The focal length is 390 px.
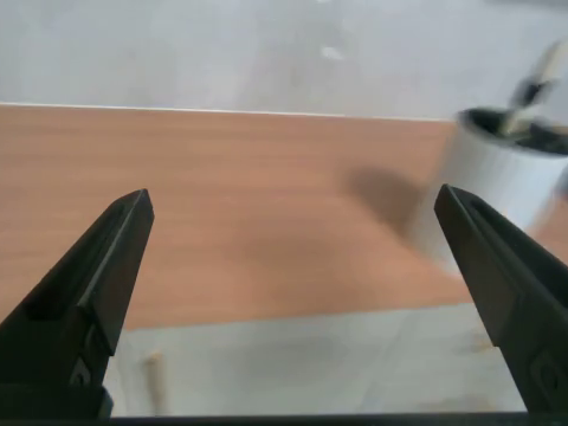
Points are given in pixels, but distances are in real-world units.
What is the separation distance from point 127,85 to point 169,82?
93 mm

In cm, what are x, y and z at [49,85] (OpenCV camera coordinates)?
(-50.3, -27.2, 80.3)

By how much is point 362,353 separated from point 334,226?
19.0 centimetres

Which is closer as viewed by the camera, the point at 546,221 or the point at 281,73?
the point at 546,221

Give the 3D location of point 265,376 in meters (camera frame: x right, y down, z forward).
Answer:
(-0.027, 0.237, 0.553)

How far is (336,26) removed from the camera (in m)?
0.863

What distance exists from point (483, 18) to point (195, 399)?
1.019 metres

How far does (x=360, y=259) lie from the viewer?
0.547 metres

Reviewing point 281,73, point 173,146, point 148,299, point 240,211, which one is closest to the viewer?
point 148,299

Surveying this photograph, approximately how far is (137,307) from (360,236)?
33.3cm

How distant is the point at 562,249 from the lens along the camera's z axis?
0.648 m

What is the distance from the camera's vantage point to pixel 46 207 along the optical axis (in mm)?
538

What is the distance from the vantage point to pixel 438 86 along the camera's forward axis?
3.353ft

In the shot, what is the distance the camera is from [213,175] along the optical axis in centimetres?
67.3

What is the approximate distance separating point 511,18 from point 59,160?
3.441 feet

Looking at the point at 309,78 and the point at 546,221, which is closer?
the point at 546,221

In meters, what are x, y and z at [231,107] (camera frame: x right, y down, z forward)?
(-0.127, -0.253, 0.925)

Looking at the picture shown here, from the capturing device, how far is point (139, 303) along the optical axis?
428 mm

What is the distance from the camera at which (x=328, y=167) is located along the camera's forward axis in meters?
0.758

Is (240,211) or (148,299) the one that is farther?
(240,211)

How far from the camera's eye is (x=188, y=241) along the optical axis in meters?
0.523

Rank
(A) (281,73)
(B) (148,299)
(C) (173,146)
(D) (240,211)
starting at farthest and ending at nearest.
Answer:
(A) (281,73)
(C) (173,146)
(D) (240,211)
(B) (148,299)

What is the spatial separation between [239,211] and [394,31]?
0.605 metres
